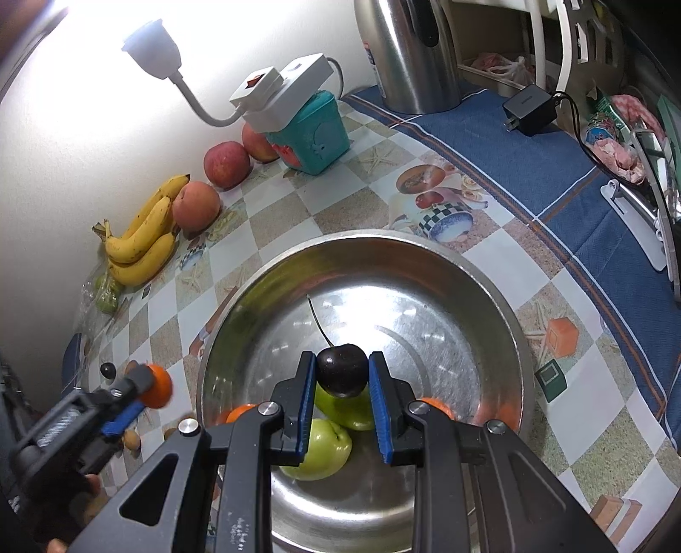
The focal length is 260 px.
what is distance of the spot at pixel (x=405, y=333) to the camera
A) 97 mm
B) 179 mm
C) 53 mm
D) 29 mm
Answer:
B
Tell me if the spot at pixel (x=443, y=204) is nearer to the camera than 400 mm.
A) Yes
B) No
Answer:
A
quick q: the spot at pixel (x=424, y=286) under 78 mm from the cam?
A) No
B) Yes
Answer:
A
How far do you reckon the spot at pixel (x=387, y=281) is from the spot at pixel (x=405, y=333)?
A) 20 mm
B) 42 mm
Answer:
B
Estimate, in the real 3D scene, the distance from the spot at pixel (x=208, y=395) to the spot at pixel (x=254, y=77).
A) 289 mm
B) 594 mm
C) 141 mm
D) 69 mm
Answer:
A
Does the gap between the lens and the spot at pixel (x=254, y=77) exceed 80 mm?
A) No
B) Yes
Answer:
B
